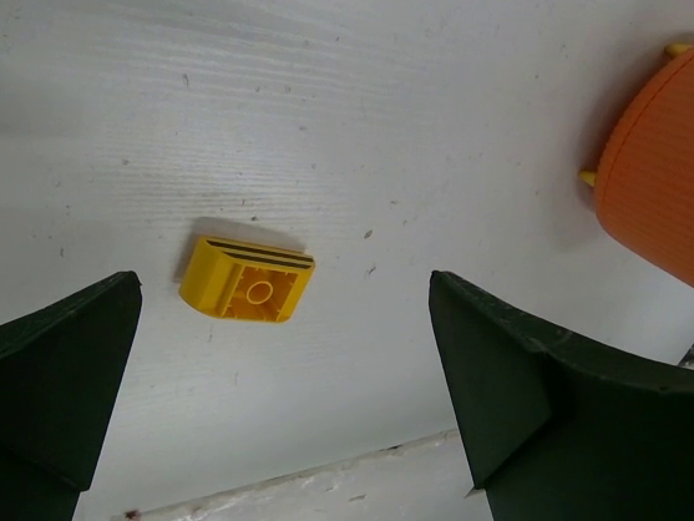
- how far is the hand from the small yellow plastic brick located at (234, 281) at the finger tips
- About 2.9in.
